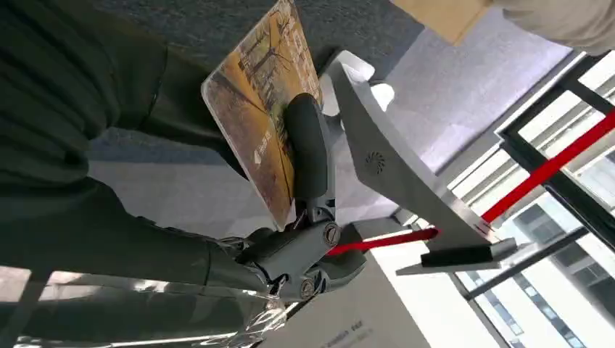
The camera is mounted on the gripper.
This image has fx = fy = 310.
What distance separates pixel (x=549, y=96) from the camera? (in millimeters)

Roughly 2908mm.

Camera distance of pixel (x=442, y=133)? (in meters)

Roughly 2.653m.

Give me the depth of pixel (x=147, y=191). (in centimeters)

Roughly 156.0cm.

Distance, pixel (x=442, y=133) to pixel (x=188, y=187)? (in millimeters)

Roughly 2067mm.

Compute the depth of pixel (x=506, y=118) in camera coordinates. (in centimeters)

Roughly 298.4cm.

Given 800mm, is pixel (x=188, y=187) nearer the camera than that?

Nope.

